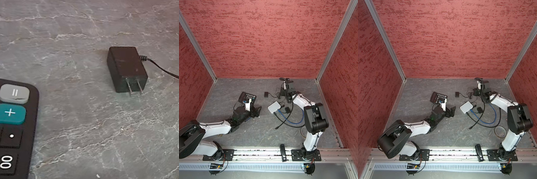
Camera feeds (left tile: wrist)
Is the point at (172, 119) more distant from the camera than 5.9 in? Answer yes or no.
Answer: Yes.
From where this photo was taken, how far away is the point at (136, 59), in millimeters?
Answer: Roughly 299 mm.
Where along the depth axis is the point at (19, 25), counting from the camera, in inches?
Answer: Roughly 13.8 in.
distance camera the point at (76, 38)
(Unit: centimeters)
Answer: Roughly 34.8 cm.
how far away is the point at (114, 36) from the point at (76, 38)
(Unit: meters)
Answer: Roughly 0.053 m.
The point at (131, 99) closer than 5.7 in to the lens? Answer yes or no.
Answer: No.
